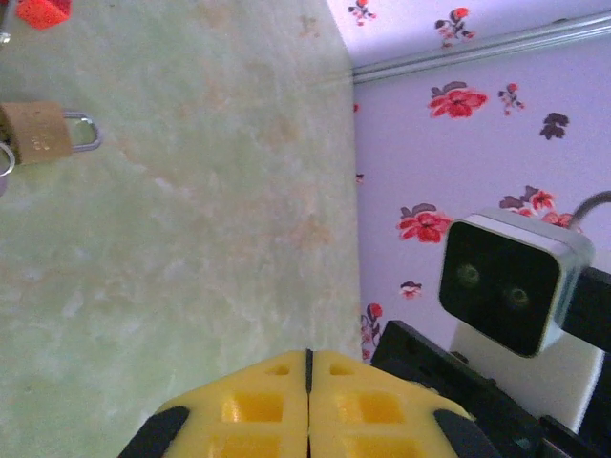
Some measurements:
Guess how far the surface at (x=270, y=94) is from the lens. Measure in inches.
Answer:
16.2 inches.
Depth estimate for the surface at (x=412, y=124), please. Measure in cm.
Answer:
82.5 centimeters.
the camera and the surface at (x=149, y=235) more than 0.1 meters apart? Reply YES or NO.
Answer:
YES.
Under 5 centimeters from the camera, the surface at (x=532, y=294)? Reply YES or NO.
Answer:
NO.
